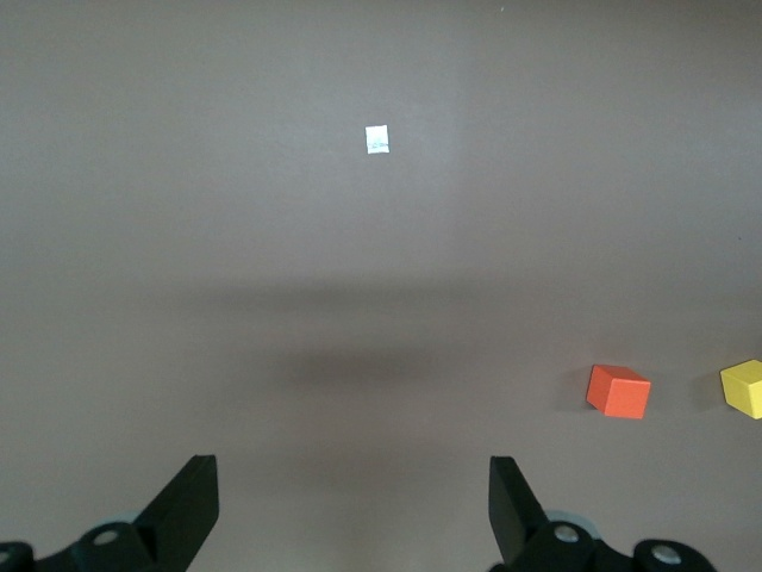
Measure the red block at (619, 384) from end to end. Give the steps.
Physical size ≈ 6.5 cm
Edges: (613, 416), (623, 367)
Apparent size = √((623 - 613)² + (416 - 367)²) = 50 px
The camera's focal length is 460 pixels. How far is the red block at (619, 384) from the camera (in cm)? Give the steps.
Distance from the camera = focal length × physical size / apparent size = 460 × 6.5 / 50 = 59.8 cm
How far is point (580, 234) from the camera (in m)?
0.559
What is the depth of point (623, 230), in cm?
56.2
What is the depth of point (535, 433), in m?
0.609
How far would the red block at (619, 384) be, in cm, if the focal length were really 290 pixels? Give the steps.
Distance from the camera = focal length × physical size / apparent size = 290 × 6.5 / 50 = 37.7 cm
